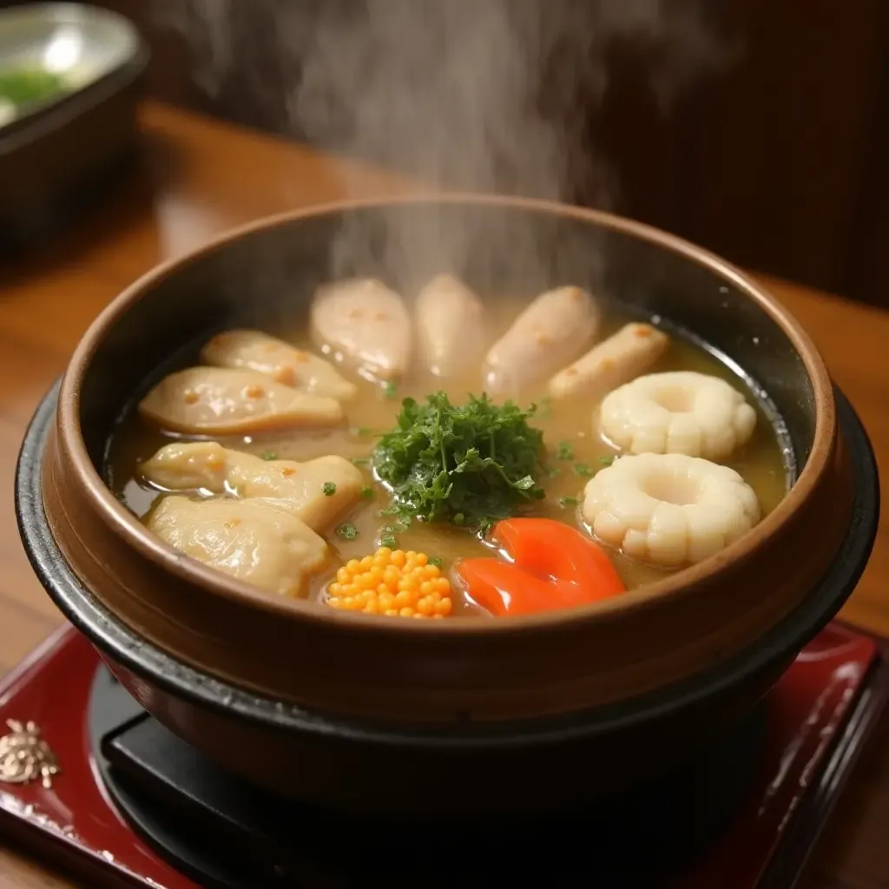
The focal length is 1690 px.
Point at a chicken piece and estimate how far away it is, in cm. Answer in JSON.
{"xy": [260, 479], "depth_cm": 58.4}
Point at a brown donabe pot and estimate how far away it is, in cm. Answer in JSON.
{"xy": [448, 662], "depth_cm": 46.5}
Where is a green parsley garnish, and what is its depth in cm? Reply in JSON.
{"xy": [460, 461], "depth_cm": 57.4}
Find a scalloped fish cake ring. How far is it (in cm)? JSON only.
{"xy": [669, 507], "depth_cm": 55.5}
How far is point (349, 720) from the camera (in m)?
0.469
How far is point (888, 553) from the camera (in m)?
0.671
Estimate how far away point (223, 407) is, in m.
0.626
